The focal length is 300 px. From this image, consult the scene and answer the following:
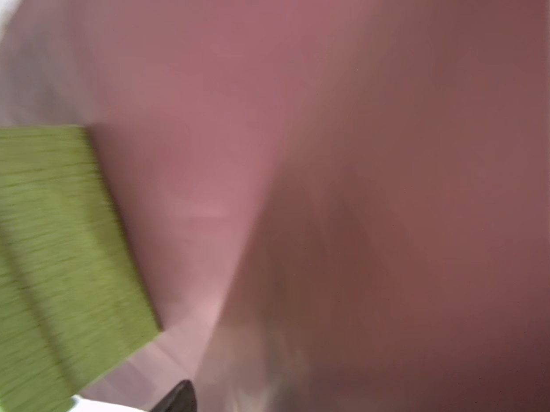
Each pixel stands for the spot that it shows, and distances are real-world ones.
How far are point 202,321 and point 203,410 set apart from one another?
72mm

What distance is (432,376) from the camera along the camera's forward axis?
10.1 centimetres

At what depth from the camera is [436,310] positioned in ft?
0.312

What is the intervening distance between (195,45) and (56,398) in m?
0.163

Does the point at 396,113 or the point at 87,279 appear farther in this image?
the point at 87,279

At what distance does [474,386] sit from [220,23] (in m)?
0.156

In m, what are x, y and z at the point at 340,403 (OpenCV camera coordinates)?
(0.031, 0.087, 0.131)

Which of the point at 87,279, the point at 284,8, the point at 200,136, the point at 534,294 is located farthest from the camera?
the point at 87,279

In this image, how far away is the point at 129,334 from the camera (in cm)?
18.3

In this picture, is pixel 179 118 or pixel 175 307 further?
pixel 175 307

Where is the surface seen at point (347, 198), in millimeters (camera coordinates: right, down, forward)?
(27, -2, 106)

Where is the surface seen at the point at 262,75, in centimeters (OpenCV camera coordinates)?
(-0.3, -4.5, 11.5)

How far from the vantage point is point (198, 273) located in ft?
0.548

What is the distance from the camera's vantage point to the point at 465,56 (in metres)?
0.076

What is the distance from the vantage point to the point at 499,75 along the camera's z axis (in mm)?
72

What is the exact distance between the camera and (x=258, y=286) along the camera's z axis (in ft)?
0.470

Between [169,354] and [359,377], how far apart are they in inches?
5.43

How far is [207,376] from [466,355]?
0.154m

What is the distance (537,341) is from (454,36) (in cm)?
8.9

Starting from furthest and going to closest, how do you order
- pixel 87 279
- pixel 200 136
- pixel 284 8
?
pixel 87 279 → pixel 200 136 → pixel 284 8

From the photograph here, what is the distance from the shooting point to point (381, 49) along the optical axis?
88mm

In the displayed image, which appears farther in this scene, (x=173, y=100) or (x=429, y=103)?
(x=173, y=100)

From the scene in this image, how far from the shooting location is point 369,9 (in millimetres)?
88
